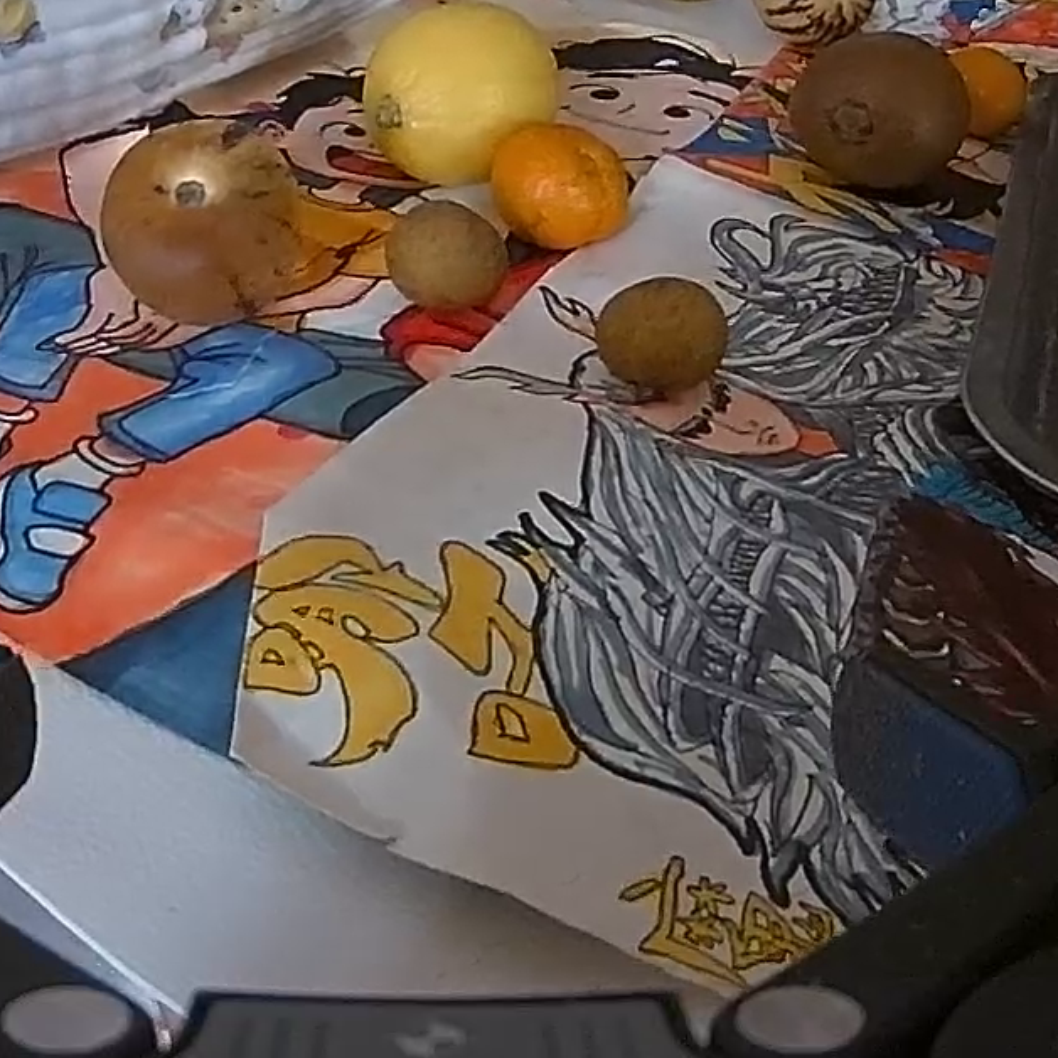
**Which of the two gets the smaller horizontal pixel coordinate, the brown round fruit at pixel (876,108) or the kiwi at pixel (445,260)?**
The kiwi

**An instruction says 'move ___ from the brown round fruit at pixel (876,108) to reach the kiwi' in the camera's view. Which word would make it wrong, right or left?**
Right

**If a gripper can open just wide enough to grasp the kiwi, can it open wide enough to grasp the brown round fruit at pixel (876,108)?**
No

**Centered and lined up on top of the brown round fruit at pixel (876,108), would the kiwi extend past both ends of it?**
No

